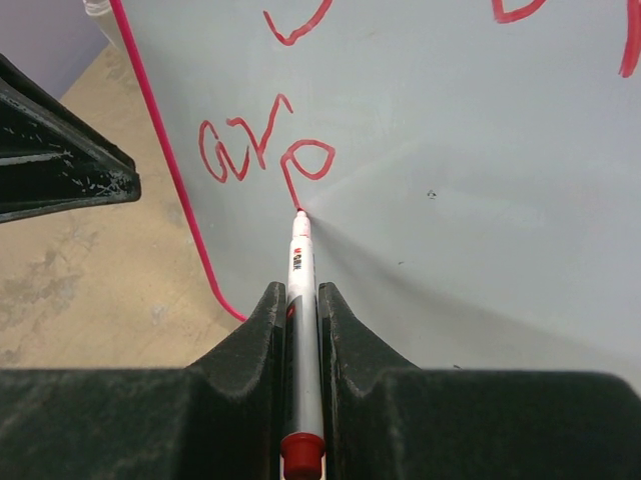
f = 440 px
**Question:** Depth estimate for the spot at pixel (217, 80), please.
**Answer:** About 185 mm.

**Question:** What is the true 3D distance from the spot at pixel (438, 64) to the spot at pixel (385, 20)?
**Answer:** About 22 mm.

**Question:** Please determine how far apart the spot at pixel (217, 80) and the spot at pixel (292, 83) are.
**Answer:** About 37 mm.

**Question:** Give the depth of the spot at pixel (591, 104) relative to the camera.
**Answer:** About 128 mm.

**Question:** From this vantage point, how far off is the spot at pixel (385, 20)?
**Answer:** About 140 mm.

